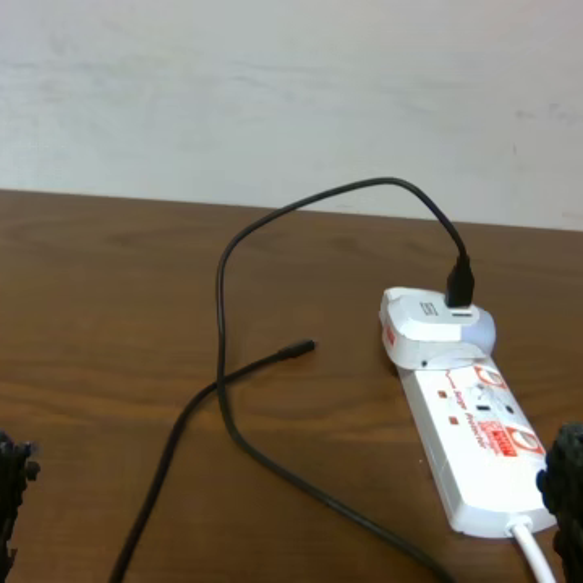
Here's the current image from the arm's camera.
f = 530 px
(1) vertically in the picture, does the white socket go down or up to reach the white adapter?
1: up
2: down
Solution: 1
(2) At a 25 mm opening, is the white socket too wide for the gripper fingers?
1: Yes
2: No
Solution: 1
